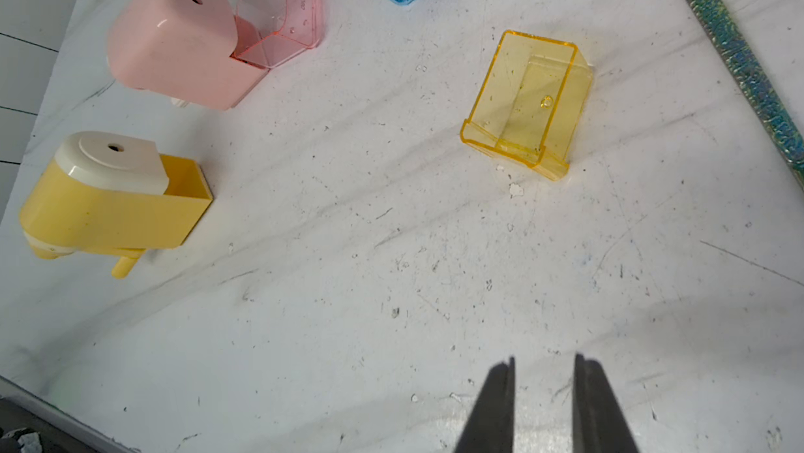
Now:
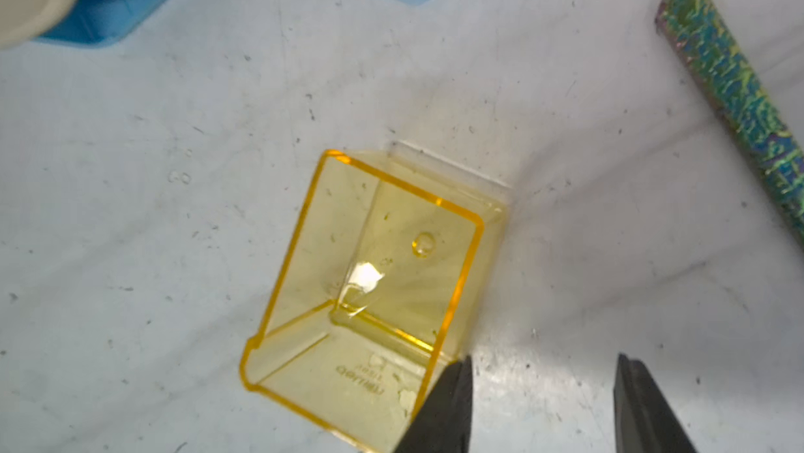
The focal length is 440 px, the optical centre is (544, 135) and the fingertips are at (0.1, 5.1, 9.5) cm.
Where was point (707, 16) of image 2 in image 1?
out of view
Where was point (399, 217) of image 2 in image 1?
[534, 85]
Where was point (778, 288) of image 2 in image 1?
[734, 129]
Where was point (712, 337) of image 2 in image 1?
[693, 157]
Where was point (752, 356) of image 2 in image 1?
[716, 168]
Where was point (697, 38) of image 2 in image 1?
out of view
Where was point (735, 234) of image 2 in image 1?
[711, 98]
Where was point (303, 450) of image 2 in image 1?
[452, 215]
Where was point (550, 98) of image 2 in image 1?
[616, 27]
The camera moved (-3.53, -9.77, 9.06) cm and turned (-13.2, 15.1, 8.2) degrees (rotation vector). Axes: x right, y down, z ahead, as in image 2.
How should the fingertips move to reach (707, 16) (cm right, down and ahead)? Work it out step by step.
Same point in image 1: out of view, so can't triangulate
Depth ≈ 11.6 cm
Right of the camera ≈ 4.3 cm
Down from the camera ≈ -2.9 cm
Offset = (right, down, depth) − fingertips = (4.3, -2.9, 11.6) − (0.1, 5.1, 9.5) = (4.2, -8.0, 2.1) cm
Between the fingers? no
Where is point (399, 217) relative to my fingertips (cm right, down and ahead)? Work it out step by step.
Same point in image 1: (534, 85)
Lens distortion: small
Without the rotation = (534, 85) rotated by (13.2, -15.1, -8.2) degrees = (395, -16)
Shift in y = -16 − 217 = -233 px
Pixels from centre = -16 − 135 = -151 px
Depth = (focal length × move down − pixels from centre × move ahead) ÷ shift = (440 × (-9.77) − (-151) × 9.06) ÷ (-233) = (-4298.8 − (-1368.06)) ÷ (-233) = -2930.74 ÷ (-233) = 12.6 cm
Right of the camera ≈ -4.1 cm
Down from the camera ≈ 2.2 cm
Offset = (right, down, depth) − fingertips = (-4.1, 2.2, 12.6) − (0.1, 5.1, 9.5) = (-4.2, -2.9, 3.1) cm
Between the fingers? no
